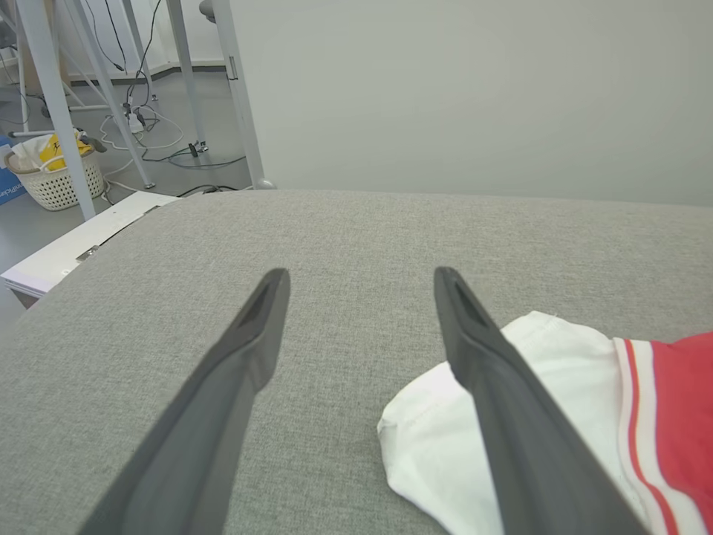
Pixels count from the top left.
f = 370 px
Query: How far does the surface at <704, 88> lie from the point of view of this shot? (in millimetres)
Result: 455 mm
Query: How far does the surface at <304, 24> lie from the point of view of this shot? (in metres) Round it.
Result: 0.50 m
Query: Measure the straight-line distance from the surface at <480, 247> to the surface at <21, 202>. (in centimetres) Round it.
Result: 161 cm
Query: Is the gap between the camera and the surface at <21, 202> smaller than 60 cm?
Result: no
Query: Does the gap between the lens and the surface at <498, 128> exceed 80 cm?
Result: no
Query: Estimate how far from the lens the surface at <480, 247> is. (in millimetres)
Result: 287 mm
